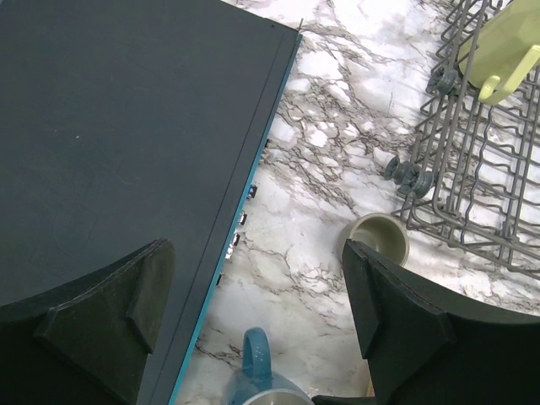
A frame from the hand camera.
Relative to my fingertips, how far to the side is the blue mug? Report lengths in inches. Leave out the unit. Use signs: + is left.
Answer:
+0.3
Depth of the blue mug from the viewer? Report lengths in inches. Leave out the unit.
Answer:
10.0
